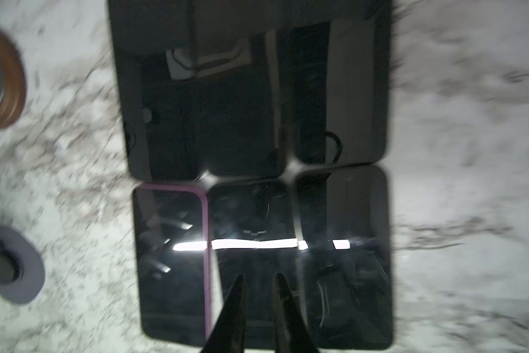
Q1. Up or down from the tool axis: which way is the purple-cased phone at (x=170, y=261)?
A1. down

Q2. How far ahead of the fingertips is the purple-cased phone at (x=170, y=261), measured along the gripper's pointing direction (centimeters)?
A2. roughly 7.4 centimeters

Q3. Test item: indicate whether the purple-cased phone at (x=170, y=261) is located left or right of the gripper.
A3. left

